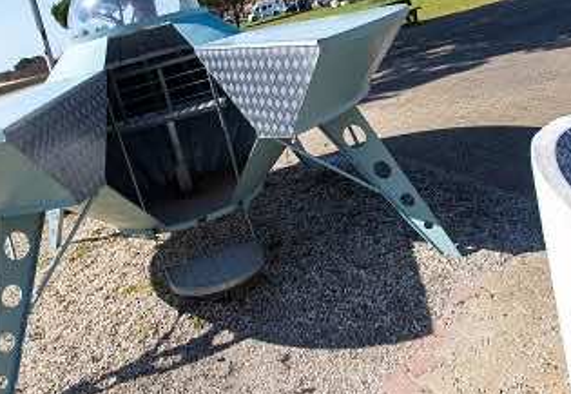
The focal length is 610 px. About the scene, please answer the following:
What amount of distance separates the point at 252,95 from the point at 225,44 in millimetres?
427

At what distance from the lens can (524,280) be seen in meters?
4.08

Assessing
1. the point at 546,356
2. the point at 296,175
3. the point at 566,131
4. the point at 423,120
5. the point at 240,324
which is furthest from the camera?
the point at 423,120

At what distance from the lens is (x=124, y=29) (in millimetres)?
5134

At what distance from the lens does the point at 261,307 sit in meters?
4.57

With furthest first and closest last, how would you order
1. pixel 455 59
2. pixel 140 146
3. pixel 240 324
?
pixel 455 59
pixel 140 146
pixel 240 324

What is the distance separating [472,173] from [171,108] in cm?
302

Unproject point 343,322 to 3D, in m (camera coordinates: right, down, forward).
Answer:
(0.38, 0.82, 4.12)

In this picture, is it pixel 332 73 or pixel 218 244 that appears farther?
pixel 218 244

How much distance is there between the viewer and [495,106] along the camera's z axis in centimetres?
821

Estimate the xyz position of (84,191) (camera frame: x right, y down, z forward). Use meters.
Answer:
(-1.20, -0.04, 3.60)

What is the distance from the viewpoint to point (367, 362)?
12.0 ft

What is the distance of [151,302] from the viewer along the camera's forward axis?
16.7 ft

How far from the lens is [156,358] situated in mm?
4291

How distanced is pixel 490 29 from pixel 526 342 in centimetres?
1264

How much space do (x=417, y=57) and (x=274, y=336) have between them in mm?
11154

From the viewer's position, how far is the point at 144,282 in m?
5.46

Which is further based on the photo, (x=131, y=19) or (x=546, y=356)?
(x=131, y=19)

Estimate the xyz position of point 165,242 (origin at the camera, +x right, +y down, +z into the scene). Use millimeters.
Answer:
(-1214, 449, 6158)

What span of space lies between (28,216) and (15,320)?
2.26 feet

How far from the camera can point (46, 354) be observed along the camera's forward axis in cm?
467

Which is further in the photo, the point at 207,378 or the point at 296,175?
the point at 296,175

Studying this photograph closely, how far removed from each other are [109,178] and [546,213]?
13.1 feet
